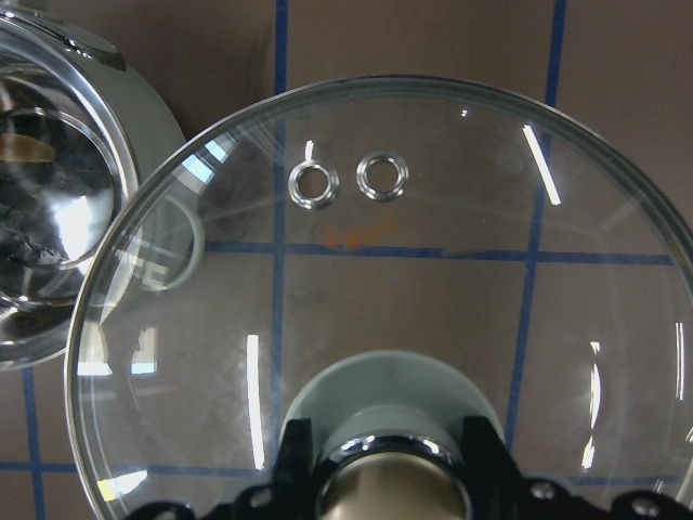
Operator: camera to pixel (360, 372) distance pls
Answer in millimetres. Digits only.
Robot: 144
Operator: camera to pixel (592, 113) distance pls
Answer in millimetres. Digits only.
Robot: 441
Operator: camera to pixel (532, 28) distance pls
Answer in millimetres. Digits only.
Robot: 426
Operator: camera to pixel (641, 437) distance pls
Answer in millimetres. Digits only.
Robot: 204
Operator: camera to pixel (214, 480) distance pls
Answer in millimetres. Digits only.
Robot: 218
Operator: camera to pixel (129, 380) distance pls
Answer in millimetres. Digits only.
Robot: 199
